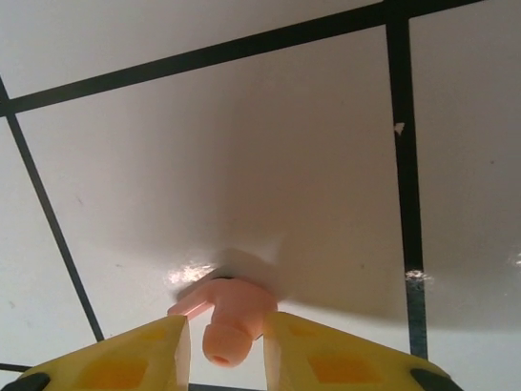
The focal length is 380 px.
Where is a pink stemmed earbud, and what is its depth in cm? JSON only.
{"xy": [241, 304], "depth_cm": 9.8}
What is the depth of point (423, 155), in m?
0.08
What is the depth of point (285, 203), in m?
0.09
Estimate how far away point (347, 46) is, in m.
0.07
